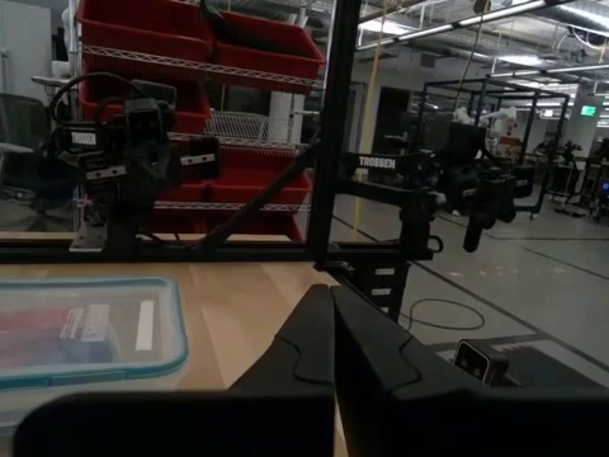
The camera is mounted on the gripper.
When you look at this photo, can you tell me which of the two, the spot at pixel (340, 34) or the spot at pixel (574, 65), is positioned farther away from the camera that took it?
Farther: the spot at pixel (574, 65)

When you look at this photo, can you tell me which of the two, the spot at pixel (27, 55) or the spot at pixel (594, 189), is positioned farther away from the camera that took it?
Farther: the spot at pixel (594, 189)

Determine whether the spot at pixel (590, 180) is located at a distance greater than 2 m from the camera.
Yes

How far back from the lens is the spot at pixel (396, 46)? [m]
It's about 4.79 m away.

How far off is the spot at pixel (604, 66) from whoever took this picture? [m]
I'd estimate 4.78 m.

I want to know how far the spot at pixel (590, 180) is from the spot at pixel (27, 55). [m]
6.02 m

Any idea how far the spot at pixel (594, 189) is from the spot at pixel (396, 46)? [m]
I'd say 2.83 m.

